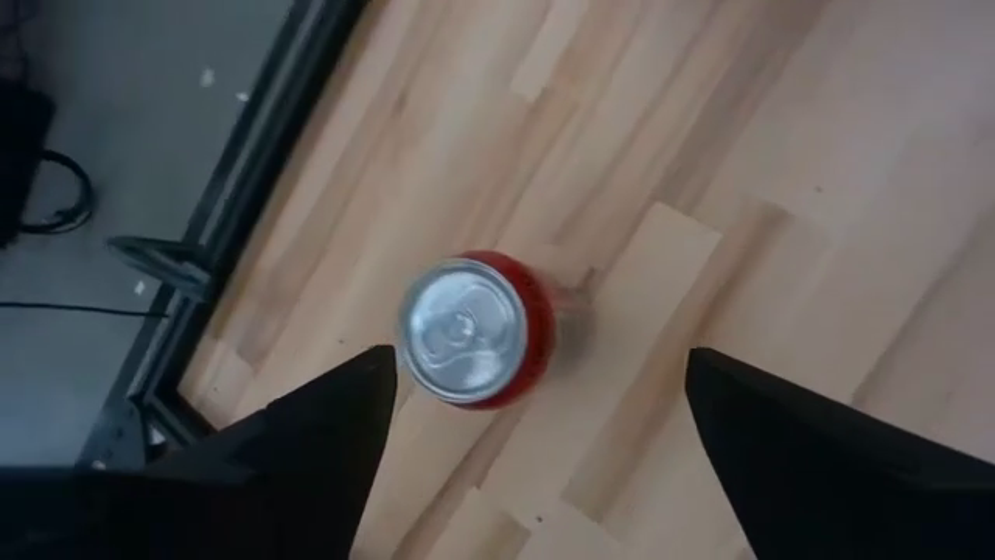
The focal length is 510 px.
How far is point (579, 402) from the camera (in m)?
0.29
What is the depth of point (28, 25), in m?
1.83
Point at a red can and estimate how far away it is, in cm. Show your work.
Location: (474, 330)
Edges: (474, 409), (480, 251)
Apparent size = sqrt((480 - 474)^2 + (409 - 251)^2) = 158 px
True size: about 6.0 cm
Distance = focal length * true size / apparent size = 510 * 6.0 / 158 = 19.4 cm
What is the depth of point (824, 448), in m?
0.07
